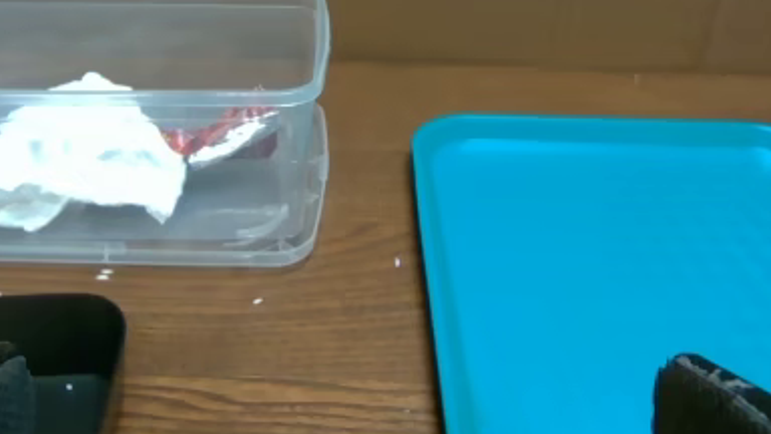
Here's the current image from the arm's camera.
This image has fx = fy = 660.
Input: Operator check: the teal tray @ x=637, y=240 left or right of TCP?
Output: right
Input: At what distance from the camera does the teal tray appear? Answer in cm.
Output: about 38.9 cm
